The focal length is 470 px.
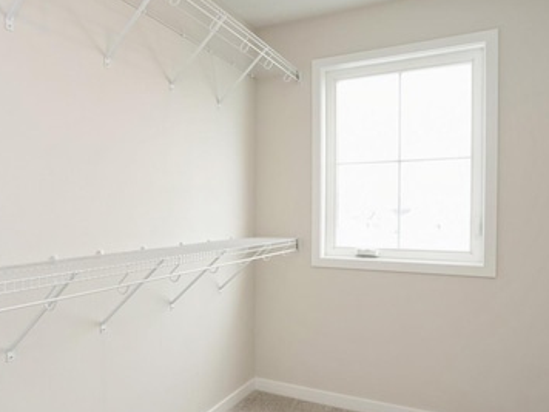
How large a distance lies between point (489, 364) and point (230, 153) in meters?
1.75

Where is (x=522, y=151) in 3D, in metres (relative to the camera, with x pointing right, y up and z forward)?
(1.19, 0.26, 2.55)

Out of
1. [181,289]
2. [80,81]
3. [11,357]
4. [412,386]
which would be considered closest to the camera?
[11,357]

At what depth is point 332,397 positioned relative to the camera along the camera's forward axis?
2.87 metres

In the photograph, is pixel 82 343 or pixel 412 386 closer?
pixel 82 343

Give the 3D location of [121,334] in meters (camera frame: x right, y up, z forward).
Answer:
(-0.63, -0.52, 1.83)

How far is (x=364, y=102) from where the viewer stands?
9.70ft

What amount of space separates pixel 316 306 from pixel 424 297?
60 cm

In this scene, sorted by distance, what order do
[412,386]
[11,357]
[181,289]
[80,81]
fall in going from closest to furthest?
[11,357], [80,81], [181,289], [412,386]

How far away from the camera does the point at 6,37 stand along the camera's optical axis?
1.34 meters

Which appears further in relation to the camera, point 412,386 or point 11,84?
point 412,386

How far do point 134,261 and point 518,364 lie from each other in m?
2.05

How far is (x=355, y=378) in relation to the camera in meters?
2.84

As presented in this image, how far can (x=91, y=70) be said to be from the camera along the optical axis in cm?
168

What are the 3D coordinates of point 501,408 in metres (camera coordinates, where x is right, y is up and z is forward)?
(1.12, -1.02, 2.57)

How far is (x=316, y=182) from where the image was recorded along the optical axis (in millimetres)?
2924

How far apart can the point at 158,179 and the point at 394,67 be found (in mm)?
1577

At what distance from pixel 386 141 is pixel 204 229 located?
1217 mm

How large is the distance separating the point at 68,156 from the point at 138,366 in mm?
948

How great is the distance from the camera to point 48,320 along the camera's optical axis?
1.48m

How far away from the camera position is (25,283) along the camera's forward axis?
4.28 ft

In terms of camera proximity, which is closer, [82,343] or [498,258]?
[82,343]

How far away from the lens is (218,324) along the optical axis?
8.58 feet
